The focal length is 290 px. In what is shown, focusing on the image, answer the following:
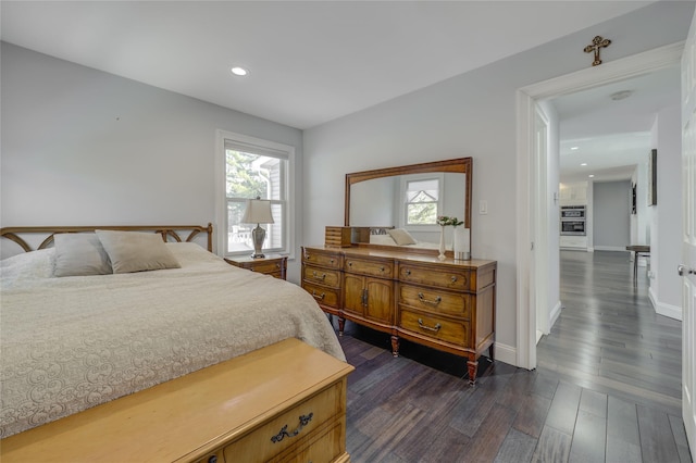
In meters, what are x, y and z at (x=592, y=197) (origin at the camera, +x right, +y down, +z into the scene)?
(8.14, -1.14, 9.64)

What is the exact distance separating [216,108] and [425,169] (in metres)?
2.50

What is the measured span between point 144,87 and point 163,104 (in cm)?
21

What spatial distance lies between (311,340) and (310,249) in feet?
5.85

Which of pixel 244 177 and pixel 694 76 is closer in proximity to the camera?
pixel 694 76

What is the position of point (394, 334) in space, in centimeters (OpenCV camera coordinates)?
(40, 89, 251)

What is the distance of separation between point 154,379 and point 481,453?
5.11 ft

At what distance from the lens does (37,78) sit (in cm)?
236

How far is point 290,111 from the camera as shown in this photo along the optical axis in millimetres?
3578

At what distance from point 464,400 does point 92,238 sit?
299cm

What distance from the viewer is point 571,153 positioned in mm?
5676

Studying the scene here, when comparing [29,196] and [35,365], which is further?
[29,196]

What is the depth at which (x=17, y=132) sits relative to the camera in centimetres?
229

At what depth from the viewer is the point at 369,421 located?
170 centimetres

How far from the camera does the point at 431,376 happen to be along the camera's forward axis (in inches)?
86.1

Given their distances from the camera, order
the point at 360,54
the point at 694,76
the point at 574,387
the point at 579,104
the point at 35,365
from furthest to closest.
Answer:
the point at 579,104 → the point at 360,54 → the point at 574,387 → the point at 694,76 → the point at 35,365

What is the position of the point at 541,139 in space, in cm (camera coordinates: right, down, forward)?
(190, -90, 284)

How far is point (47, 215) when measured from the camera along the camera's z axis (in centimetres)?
242

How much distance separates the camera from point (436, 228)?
2.83 meters

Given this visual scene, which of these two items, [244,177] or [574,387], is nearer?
[574,387]

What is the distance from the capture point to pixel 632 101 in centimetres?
314

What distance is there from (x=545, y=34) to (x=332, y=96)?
1.92m

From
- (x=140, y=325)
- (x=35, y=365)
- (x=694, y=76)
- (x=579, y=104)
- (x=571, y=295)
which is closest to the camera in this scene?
(x=35, y=365)
